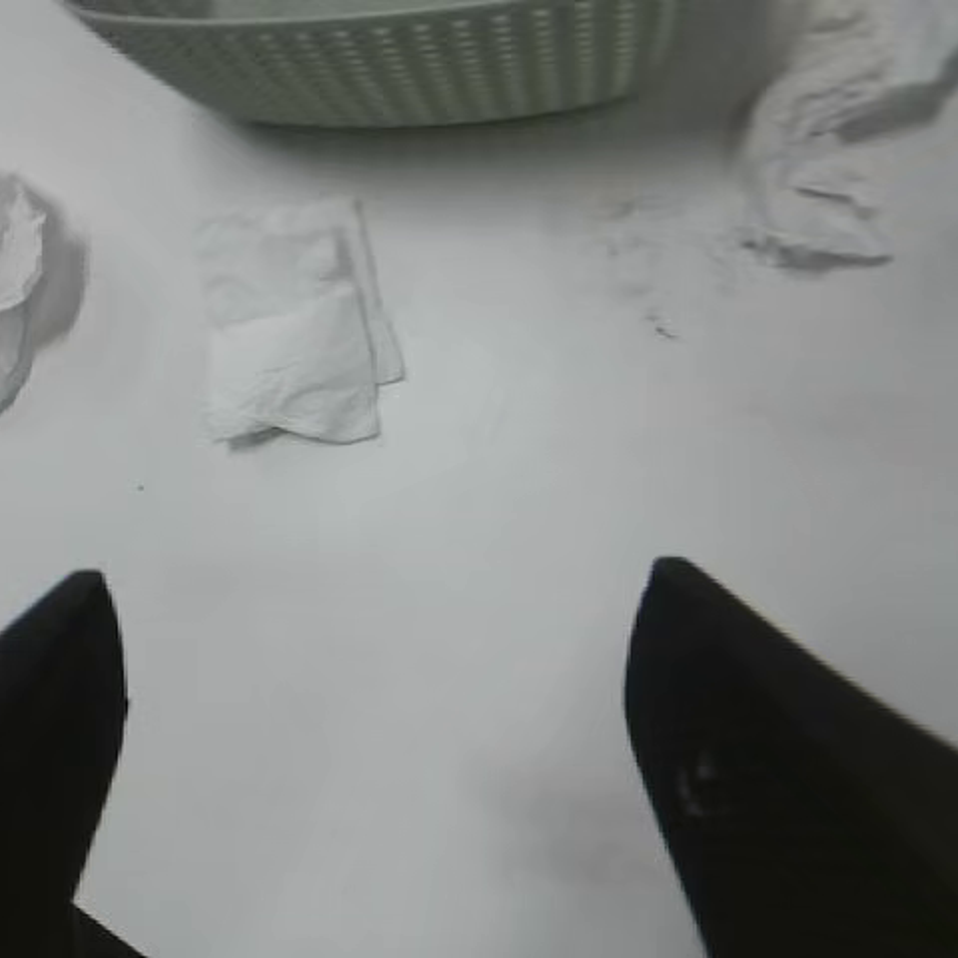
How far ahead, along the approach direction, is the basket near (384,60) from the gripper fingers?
8.1 in
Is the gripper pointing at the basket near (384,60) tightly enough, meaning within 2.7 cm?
no
